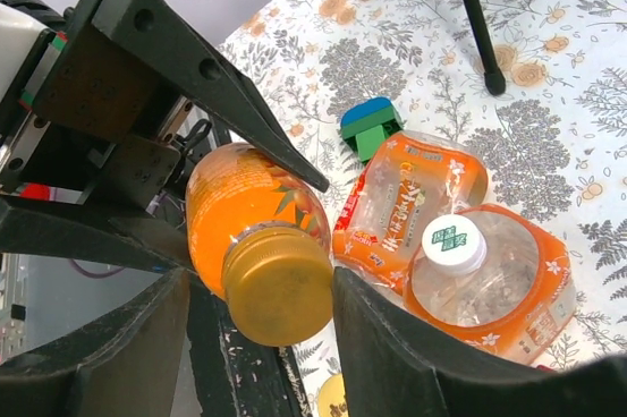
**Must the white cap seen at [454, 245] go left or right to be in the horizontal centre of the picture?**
left

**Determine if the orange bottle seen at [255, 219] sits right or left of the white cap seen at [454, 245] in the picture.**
left

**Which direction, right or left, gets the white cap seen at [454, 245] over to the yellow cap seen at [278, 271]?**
left

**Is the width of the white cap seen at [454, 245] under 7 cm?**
yes

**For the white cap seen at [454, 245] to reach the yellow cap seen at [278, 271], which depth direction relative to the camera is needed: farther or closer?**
closer

